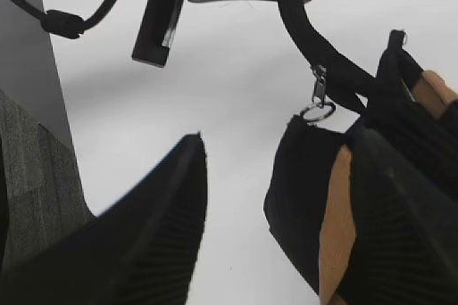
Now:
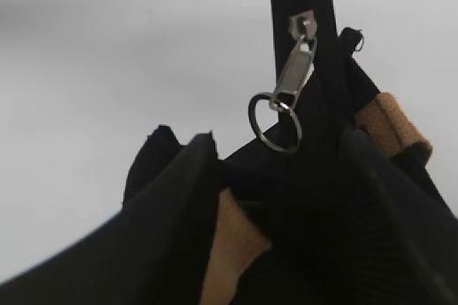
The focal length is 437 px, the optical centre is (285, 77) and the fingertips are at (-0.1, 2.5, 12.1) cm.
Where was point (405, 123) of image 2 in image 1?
[445, 89]
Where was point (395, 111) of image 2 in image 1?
[435, 82]
